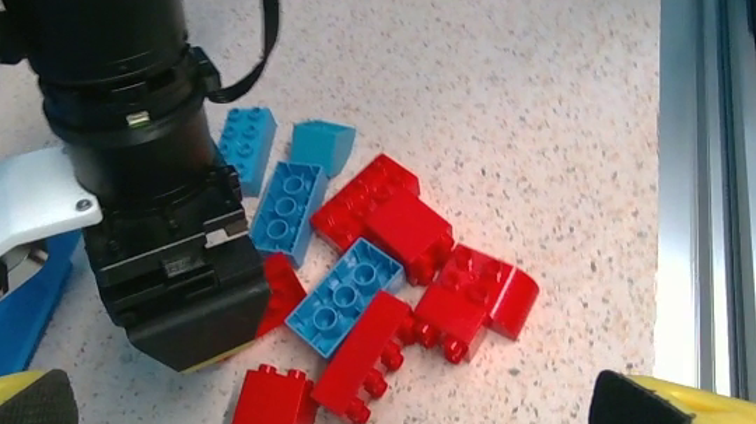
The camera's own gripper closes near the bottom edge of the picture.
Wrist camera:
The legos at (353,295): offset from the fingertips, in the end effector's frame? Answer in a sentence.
It's 0.011 m right, 0.109 m down and 0.177 m forward.
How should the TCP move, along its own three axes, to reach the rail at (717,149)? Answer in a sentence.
Using the gripper's own axes, the move from the fingertips to the rail at (717,149) is 0.223 m right, 0.042 m down and 0.231 m forward.
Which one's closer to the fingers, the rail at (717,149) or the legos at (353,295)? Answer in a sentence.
My pick is the legos.
